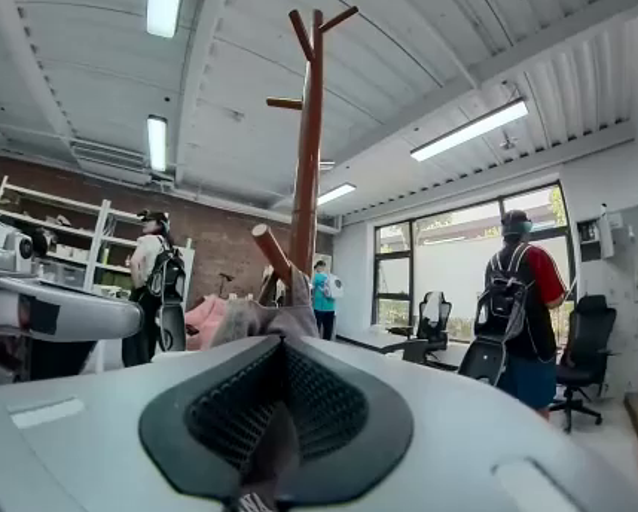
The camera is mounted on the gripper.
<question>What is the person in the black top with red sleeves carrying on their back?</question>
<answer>A backpack</answer>
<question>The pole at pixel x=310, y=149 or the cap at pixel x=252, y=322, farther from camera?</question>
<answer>pole</answer>
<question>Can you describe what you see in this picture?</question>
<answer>Several people wearing headgear and backpacks stand in a bright room with a wooden coat stand, shelves, office chairs and a large window.</answer>
